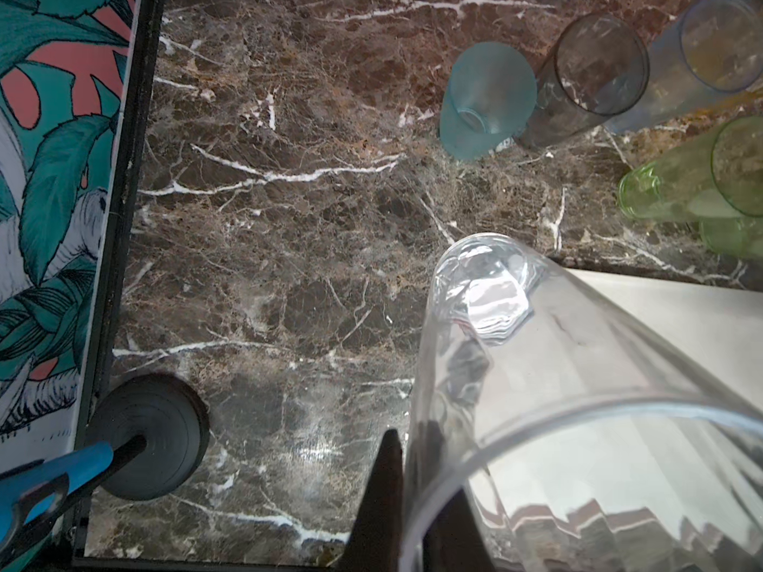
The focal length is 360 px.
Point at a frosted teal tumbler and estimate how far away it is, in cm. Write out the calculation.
Location: (492, 86)
Edges: (445, 91), (530, 116)
Size in the image = √((530 - 445)² + (116 - 91)²) = 89 px
Actual size ≈ 7.8 cm
Depth = focal length · actual size / size in the image = 360 · 7.8 / 89 = 31.6 cm
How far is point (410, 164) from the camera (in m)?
0.423
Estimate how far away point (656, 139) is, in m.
0.454
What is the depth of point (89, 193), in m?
0.407
